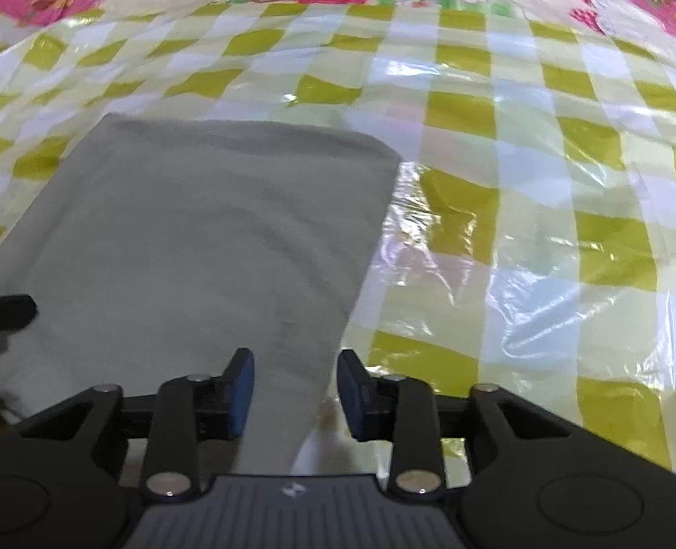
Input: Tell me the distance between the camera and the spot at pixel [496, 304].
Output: It's roughly 21.2 centimetres from the lens.
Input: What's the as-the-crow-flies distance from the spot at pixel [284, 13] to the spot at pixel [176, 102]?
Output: They're about 24.2 centimetres apart.
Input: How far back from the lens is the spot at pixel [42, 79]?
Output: The depth is 42.6 centimetres.
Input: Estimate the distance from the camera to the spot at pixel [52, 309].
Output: Roughly 17.3 centimetres from the viewpoint.
